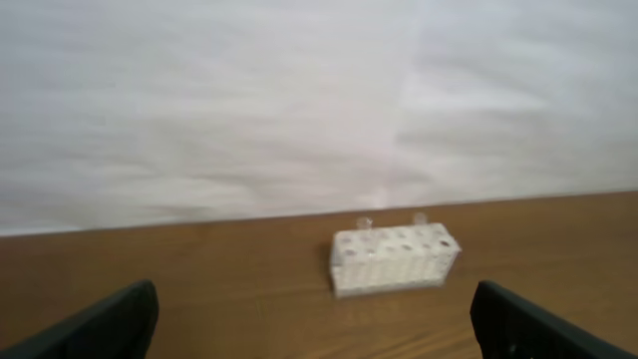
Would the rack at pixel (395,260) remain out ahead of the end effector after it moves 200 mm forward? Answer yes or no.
Yes
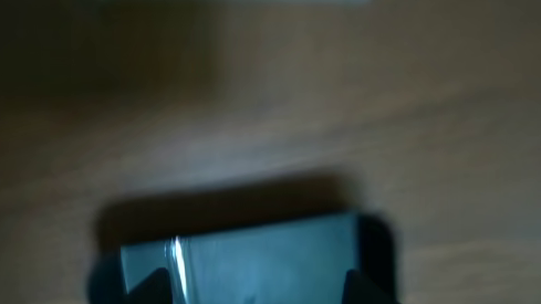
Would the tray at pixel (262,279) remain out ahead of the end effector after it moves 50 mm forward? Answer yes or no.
Yes
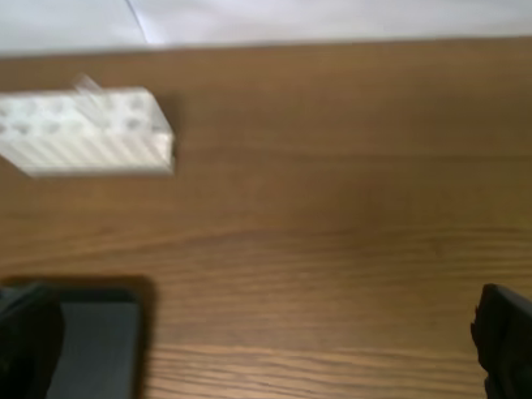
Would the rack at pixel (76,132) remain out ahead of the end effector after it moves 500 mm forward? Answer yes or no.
No
